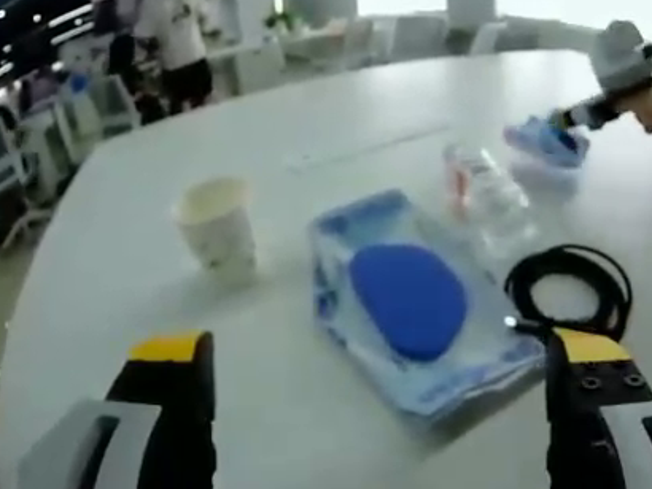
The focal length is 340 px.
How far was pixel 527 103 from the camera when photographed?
1.927 ft

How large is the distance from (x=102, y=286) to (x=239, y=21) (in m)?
5.510

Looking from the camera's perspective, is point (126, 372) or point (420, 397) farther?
point (420, 397)

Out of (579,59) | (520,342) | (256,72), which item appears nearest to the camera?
(520,342)

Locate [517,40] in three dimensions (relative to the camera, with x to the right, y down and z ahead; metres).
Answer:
(1.473, -1.576, 1.969)

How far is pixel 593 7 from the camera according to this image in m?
1.288

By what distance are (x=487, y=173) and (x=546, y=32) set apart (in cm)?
251.4

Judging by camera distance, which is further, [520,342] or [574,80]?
[574,80]

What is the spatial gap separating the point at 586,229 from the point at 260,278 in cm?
32.8

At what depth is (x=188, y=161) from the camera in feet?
1.837

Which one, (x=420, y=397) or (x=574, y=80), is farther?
(x=574, y=80)

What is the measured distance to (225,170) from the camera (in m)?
0.501

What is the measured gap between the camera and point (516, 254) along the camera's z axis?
10.65 inches

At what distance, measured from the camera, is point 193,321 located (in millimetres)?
272

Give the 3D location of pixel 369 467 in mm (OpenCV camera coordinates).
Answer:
(19, 130, 163)

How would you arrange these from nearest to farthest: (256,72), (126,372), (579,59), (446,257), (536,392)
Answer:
(126,372) < (536,392) < (446,257) < (579,59) < (256,72)

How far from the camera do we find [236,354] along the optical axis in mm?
240

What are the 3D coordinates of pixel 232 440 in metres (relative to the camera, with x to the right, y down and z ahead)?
(-0.064, 0.128, 0.186)

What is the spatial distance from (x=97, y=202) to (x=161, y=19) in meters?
2.143

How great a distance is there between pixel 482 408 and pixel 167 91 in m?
2.699

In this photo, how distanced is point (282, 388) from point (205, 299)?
0.117 m

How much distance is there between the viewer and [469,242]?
0.971 ft

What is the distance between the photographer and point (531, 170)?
0.376 metres
